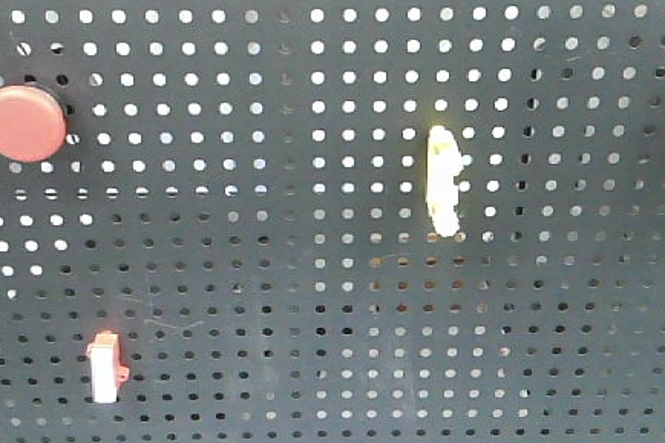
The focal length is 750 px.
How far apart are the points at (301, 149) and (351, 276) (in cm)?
8.4
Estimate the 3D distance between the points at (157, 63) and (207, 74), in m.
0.03
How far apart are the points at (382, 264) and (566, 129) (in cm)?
12.5
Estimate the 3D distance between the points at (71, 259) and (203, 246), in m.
0.07
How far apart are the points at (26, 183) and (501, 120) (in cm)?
25.3
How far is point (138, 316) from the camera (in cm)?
43.9
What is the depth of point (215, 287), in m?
0.43
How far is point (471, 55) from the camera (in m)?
0.38
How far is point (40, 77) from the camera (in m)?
0.38
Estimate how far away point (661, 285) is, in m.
0.44
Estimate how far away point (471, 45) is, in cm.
37.2
